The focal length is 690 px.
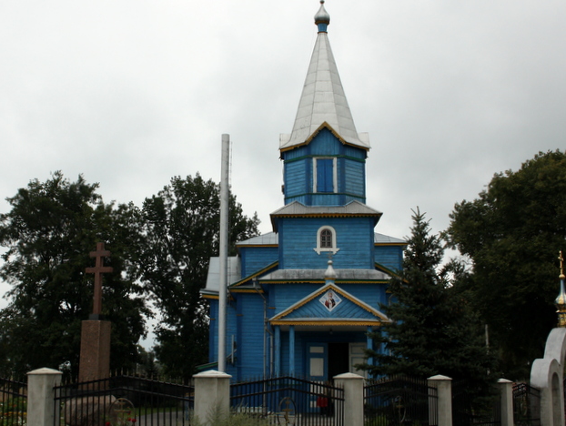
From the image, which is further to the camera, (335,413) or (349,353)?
(349,353)

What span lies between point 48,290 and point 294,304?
16285mm

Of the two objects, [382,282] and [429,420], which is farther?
[382,282]

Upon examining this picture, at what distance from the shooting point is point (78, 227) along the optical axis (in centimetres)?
3519

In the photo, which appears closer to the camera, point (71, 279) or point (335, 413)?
point (335, 413)

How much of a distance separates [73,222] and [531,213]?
2271cm

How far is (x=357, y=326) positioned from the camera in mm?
22372

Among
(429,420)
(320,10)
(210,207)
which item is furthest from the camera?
(210,207)

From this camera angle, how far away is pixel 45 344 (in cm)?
3201

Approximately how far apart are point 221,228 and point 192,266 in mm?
24203

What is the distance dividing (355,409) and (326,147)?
52.4 feet

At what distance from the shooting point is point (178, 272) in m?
42.7

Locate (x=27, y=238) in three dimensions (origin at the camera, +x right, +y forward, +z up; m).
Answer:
(-13.33, 35.90, -1.31)

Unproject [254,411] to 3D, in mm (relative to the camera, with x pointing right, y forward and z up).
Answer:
(-466, 11135, -3234)

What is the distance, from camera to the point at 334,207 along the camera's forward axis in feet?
84.4

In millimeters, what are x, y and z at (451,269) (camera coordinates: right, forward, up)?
(3943, 15959, -1329)

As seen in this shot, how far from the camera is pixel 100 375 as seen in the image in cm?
1587

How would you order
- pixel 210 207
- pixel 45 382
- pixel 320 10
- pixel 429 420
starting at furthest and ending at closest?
pixel 210 207, pixel 320 10, pixel 429 420, pixel 45 382

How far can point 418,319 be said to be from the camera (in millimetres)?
15300

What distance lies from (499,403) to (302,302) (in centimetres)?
793

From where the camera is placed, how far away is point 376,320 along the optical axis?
22195mm

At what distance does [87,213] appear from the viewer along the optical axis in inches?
1366

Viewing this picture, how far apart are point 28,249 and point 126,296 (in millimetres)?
5426
